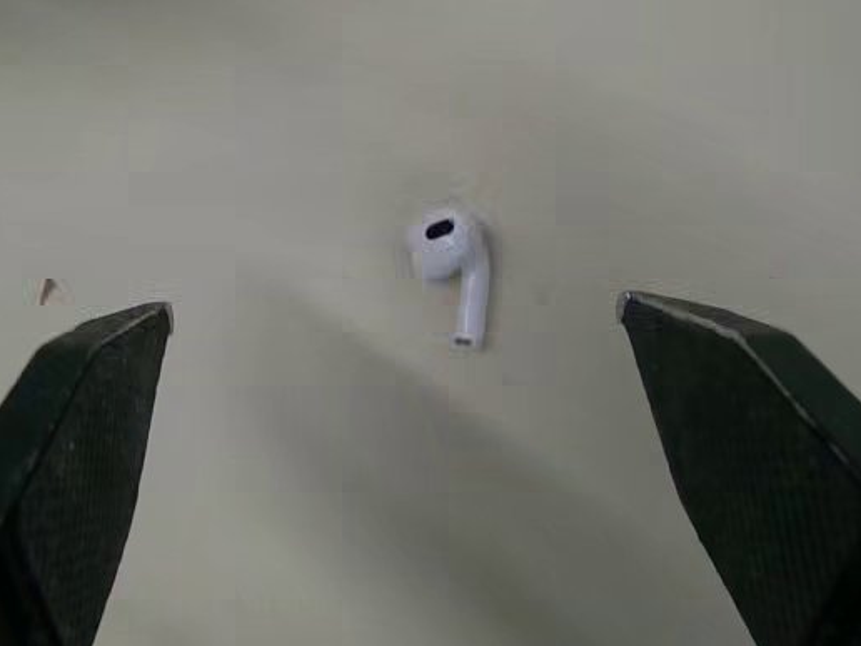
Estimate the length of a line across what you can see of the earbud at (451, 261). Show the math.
Physical size ~ 3.4 cm
Edges: (439, 208), (473, 348)
Apparent size = sqrt((473 - 439)**2 + (348 - 208)**2) = 144 px
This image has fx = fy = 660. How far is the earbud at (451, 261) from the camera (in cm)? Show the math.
Distance from the camera = focal length * physical size / apparent size = 660 * 3.4 / 144 = 15.6 cm
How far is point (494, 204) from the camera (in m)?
0.159
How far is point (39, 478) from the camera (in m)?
0.060
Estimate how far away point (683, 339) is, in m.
0.084
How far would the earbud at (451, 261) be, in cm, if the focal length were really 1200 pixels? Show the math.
Distance from the camera = focal length * physical size / apparent size = 1200 * 3.4 / 144 = 28.3 cm
